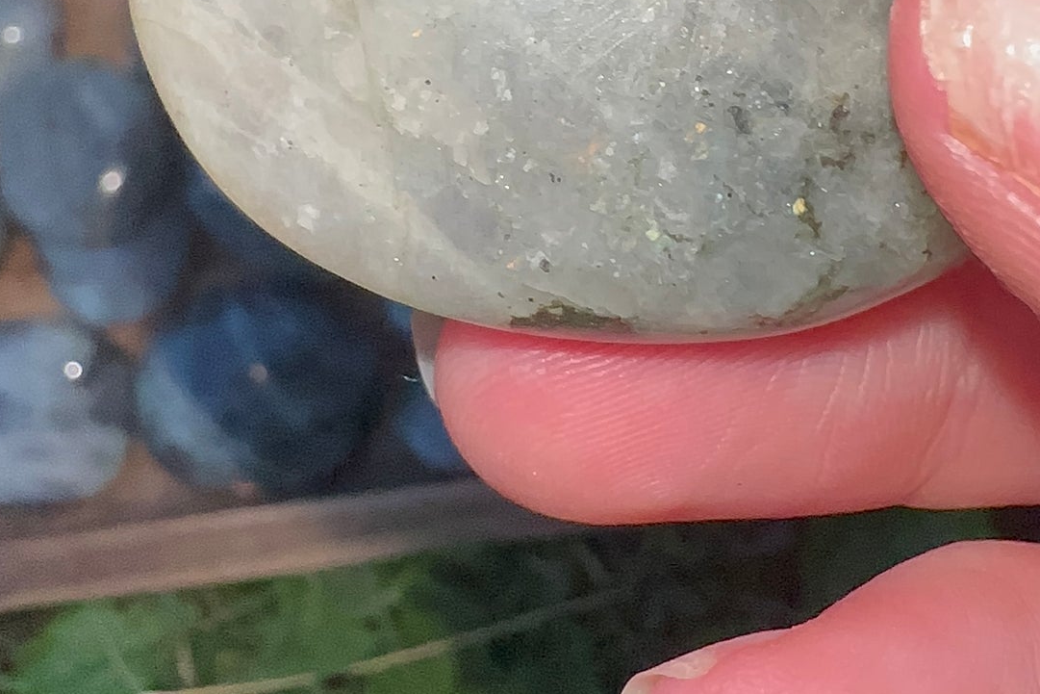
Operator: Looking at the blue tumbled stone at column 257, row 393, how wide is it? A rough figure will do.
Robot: 0.03 meters
